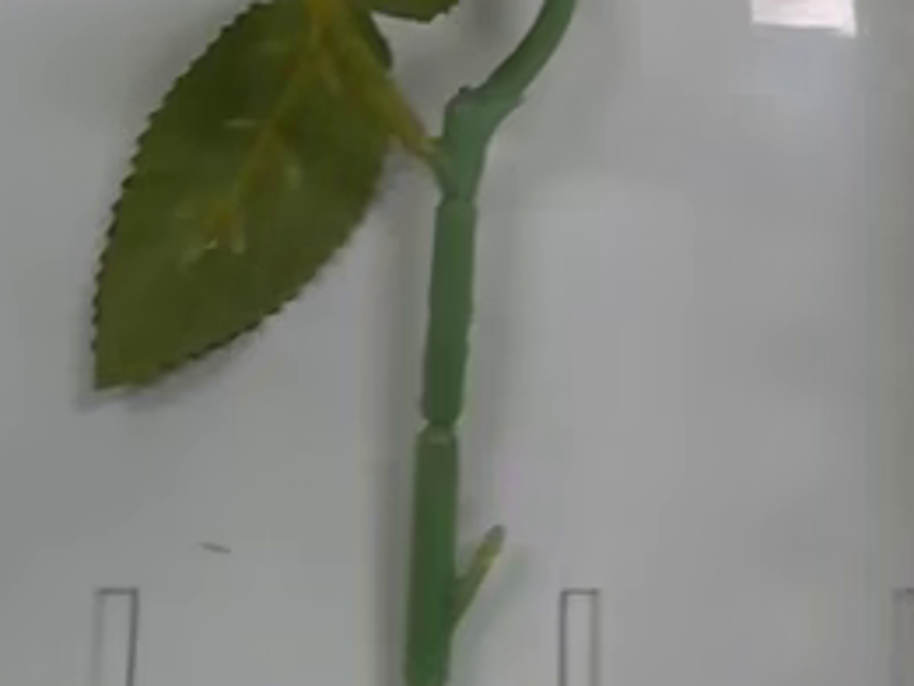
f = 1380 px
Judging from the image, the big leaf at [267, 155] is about 5.8 cm long.
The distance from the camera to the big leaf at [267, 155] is 19.0 cm.
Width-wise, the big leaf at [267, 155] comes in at 3.0 cm.
